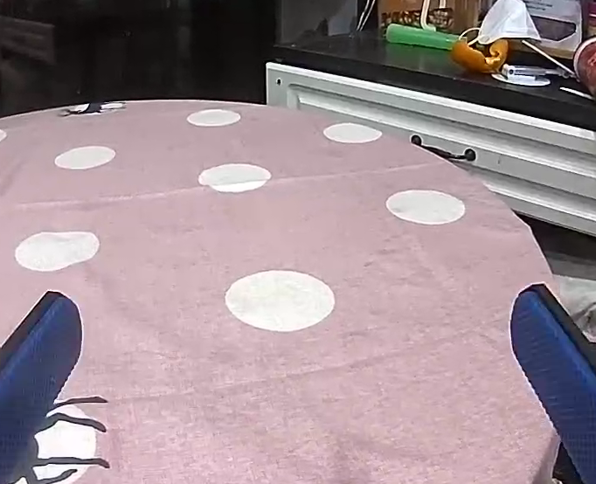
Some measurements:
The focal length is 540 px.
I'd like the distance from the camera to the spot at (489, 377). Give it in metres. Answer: ~0.288m
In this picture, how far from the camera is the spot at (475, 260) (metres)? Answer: ~0.395m
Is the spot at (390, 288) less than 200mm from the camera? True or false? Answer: false
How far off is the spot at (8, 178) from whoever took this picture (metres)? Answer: ~0.514m
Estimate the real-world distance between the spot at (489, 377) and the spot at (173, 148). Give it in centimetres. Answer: ~44.6cm
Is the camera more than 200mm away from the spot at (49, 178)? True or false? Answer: true
